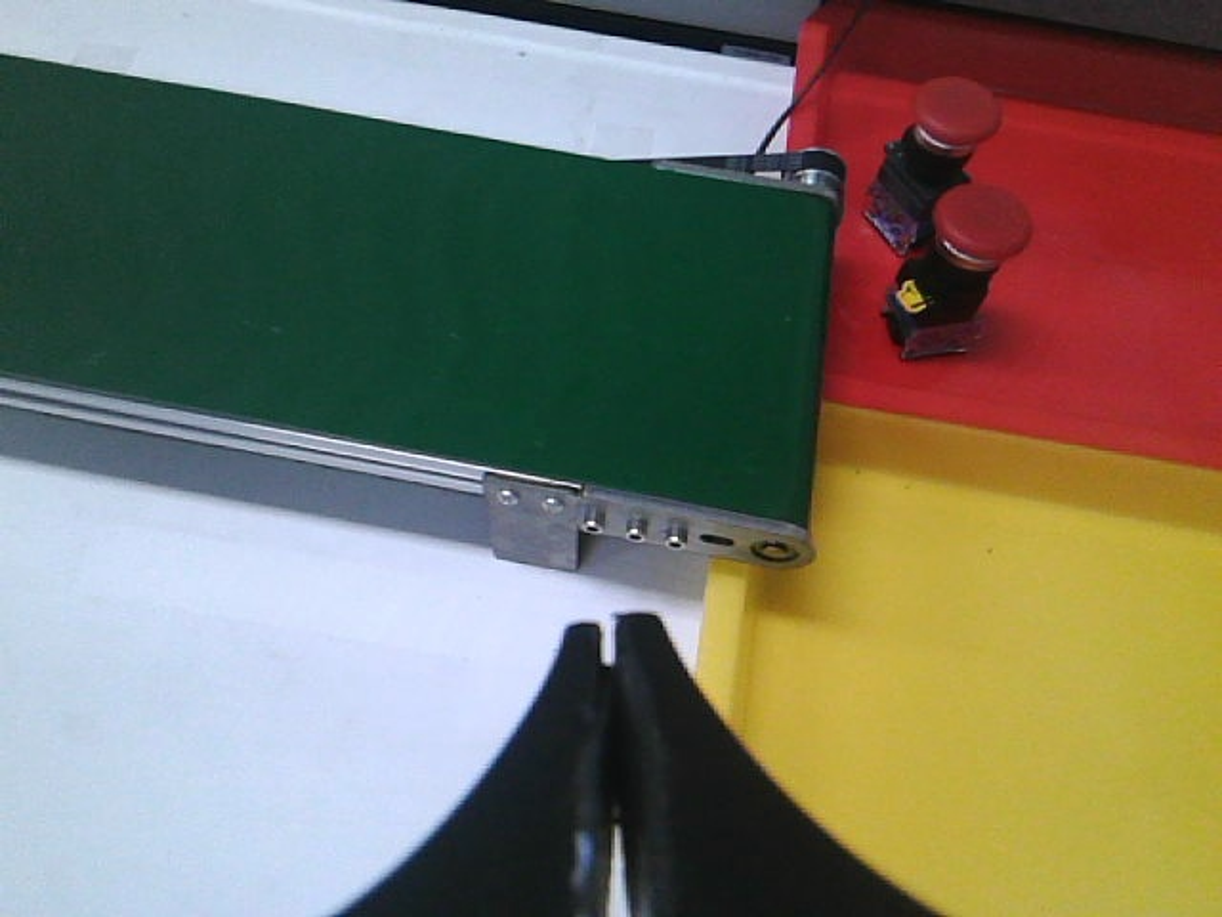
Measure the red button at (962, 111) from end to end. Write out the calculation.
Actual span: about 3.5 cm
Endpoints: (915, 111), (999, 111)
Apparent span = 999 - 915 = 84 px
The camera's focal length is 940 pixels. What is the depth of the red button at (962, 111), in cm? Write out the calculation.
Depth = focal length * actual span / apparent span = 940 * 3.5 / 84 = 39.2 cm
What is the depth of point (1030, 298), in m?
0.454
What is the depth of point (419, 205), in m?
0.372
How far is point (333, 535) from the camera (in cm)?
37.9
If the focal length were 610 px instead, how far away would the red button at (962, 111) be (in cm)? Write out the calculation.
Depth = focal length * actual span / apparent span = 610 * 3.5 / 84 = 25.4 cm
